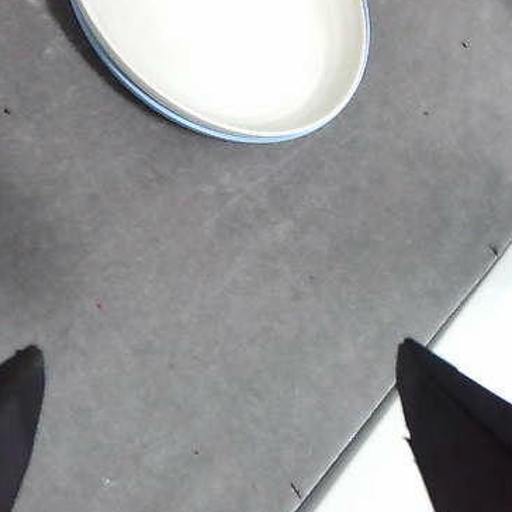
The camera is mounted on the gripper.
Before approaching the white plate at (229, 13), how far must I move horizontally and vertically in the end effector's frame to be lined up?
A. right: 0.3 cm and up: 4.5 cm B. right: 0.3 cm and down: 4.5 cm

A

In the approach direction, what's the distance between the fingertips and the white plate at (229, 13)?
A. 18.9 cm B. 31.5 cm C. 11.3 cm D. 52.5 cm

B

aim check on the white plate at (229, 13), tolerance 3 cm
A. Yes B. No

B

